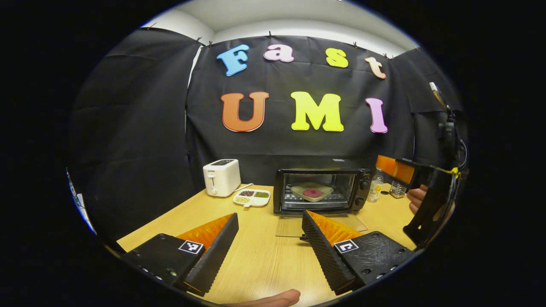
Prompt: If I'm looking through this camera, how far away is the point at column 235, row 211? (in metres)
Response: The distance from the camera to the point at column 235, row 211 is 0.461 metres.

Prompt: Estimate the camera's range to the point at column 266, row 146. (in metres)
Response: The point at column 266, row 146 sits 0.842 metres from the camera.

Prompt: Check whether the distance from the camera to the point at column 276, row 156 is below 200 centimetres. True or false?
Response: True

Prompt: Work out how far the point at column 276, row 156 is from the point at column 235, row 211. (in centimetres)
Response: Measured in 3D, the distance from the point at column 276, row 156 to the point at column 235, row 211 is 47.5 centimetres.

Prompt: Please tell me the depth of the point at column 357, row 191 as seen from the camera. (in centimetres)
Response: The depth of the point at column 357, row 191 is 37.7 centimetres.

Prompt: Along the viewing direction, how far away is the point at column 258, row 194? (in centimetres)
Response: Relative to the camera, the point at column 258, row 194 sits at a depth of 58.7 centimetres.

